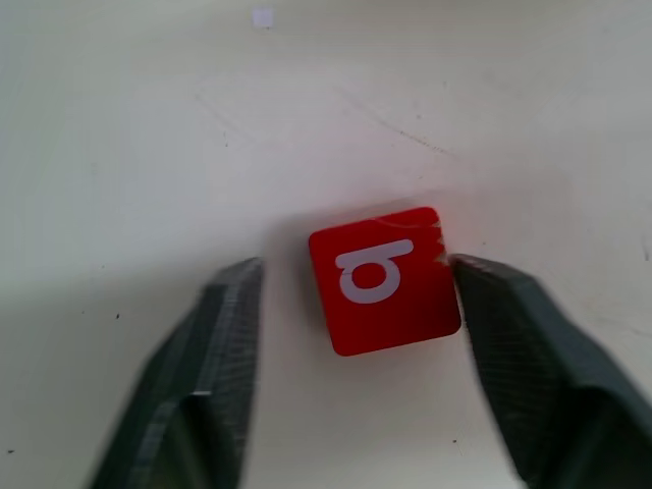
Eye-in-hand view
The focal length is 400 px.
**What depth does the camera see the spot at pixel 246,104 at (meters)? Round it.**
0.10 meters

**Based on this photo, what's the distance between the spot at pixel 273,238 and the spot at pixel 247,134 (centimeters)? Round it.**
3 centimeters

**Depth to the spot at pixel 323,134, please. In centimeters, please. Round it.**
10 centimeters

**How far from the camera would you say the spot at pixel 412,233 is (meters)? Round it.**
0.09 meters

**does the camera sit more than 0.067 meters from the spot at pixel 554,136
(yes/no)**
yes

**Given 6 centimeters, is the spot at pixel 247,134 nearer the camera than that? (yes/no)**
no

